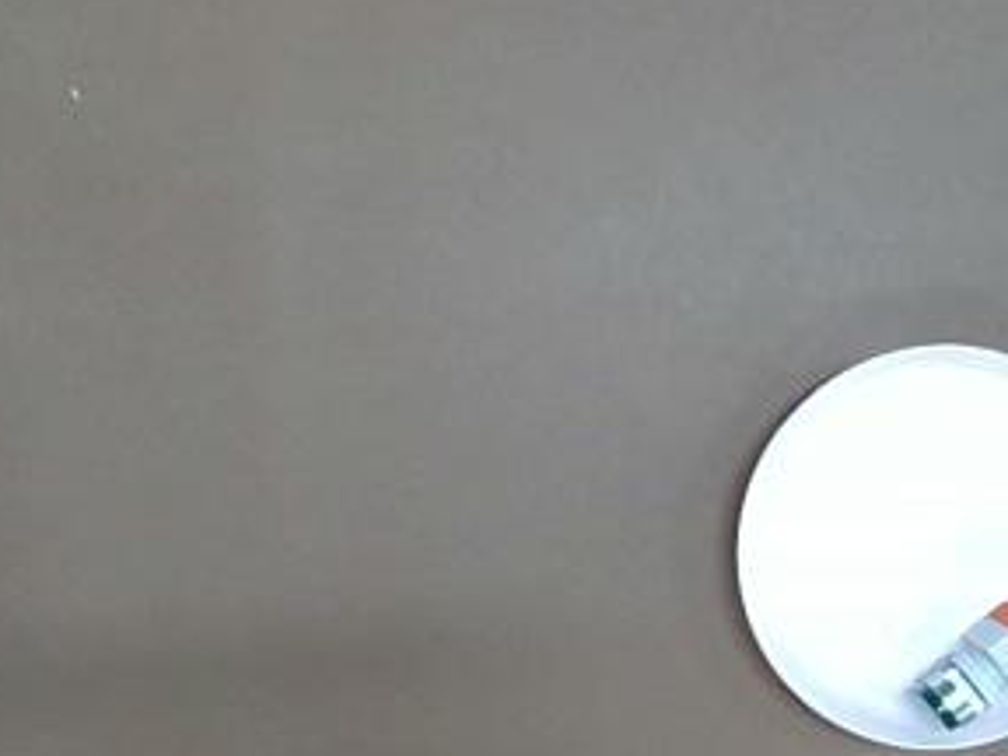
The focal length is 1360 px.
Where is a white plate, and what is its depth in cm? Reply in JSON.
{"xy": [897, 523], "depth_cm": 62.7}
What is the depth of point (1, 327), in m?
0.623
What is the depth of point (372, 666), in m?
0.638
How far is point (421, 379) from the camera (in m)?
0.625
